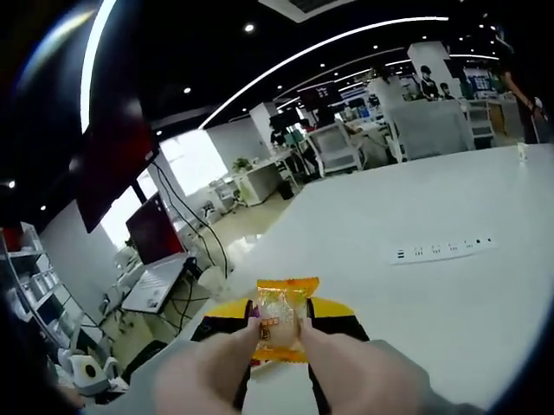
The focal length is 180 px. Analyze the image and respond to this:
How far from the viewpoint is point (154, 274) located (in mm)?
561

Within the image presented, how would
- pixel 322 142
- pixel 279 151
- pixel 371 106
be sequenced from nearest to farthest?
pixel 322 142, pixel 279 151, pixel 371 106

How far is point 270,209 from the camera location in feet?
11.11

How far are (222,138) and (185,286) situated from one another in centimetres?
459.8

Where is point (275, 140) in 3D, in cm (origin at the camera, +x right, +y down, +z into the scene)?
(-10.3, -179.5, 420.8)

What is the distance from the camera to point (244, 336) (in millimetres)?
67

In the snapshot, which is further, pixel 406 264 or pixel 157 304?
pixel 157 304

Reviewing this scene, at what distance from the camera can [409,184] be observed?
53.2 cm

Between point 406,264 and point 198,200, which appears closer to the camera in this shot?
point 406,264

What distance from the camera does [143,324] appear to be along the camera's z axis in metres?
1.62

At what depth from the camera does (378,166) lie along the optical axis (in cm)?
221.6

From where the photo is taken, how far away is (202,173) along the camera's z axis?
15.630 feet

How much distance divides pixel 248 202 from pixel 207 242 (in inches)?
51.36

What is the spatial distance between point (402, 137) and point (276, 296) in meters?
0.94

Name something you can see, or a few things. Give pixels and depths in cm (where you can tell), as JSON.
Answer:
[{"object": "white table", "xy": [433, 294]}, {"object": "small orange wrapped snack", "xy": [280, 316], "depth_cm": 9.8}, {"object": "white power strip", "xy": [442, 250]}]

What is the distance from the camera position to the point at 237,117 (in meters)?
5.50

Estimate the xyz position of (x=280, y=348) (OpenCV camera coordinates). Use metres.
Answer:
(0.001, 0.082, 0.090)

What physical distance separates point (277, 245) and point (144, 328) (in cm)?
241.2
